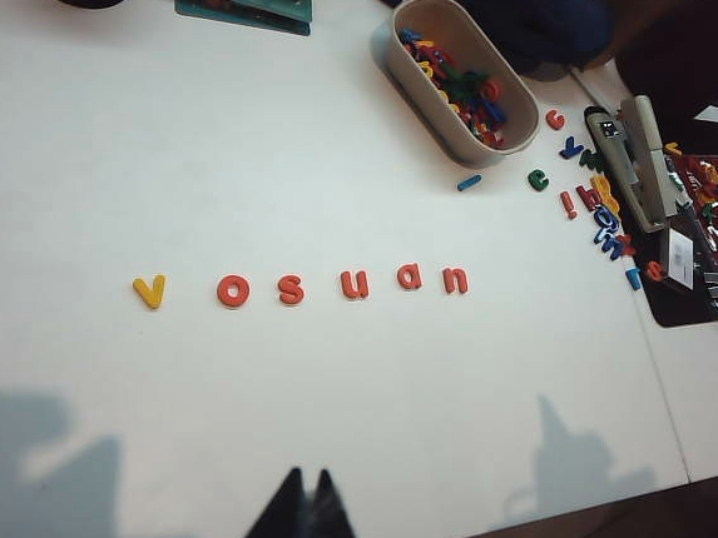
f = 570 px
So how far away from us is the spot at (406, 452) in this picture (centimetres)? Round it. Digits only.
46

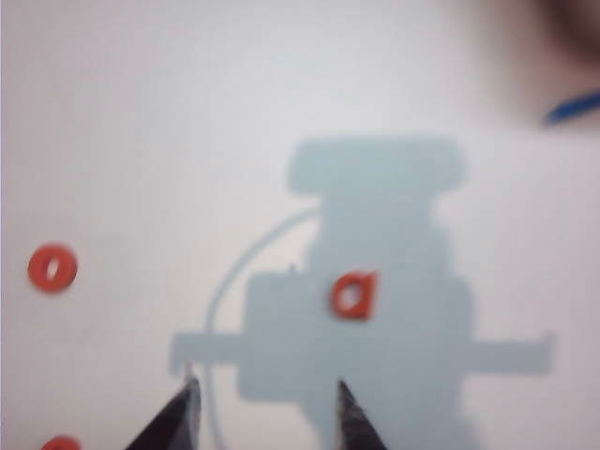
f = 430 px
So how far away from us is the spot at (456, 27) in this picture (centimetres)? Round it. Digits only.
22

